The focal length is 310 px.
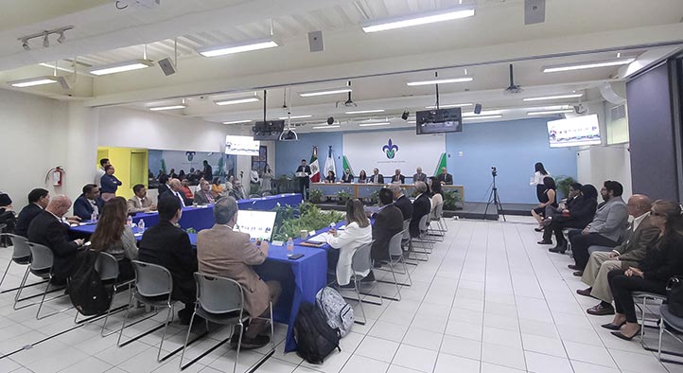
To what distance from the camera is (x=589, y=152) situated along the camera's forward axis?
8.27 metres

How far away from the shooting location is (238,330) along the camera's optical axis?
9.07 ft

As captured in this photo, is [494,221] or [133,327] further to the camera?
[494,221]

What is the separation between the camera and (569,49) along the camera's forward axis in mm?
4016

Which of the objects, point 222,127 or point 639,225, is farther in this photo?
point 222,127

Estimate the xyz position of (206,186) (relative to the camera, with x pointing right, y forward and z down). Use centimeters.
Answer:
(-294, 683, 1)

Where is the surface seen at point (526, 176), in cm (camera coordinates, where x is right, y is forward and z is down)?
(653, 1105, -35)

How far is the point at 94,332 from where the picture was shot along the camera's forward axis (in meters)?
2.83

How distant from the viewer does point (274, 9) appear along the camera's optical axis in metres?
3.26

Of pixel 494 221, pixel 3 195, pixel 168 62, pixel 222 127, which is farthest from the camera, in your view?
pixel 222 127

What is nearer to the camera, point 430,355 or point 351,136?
point 430,355

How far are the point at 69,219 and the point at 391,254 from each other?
4.27m

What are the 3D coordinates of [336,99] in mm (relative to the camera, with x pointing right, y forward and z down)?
(-143, 8578, -2372)

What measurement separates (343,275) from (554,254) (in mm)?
4337

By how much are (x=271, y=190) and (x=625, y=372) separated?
12.3m

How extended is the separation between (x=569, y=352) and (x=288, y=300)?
92.8 inches

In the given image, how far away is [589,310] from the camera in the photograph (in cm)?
317

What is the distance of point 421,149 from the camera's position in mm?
12617

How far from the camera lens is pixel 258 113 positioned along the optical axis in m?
9.56

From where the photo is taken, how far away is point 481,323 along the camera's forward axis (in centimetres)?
300

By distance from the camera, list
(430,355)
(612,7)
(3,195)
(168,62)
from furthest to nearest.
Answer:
(3,195)
(168,62)
(612,7)
(430,355)

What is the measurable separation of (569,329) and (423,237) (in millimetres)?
3577

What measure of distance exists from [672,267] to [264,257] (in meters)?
3.18
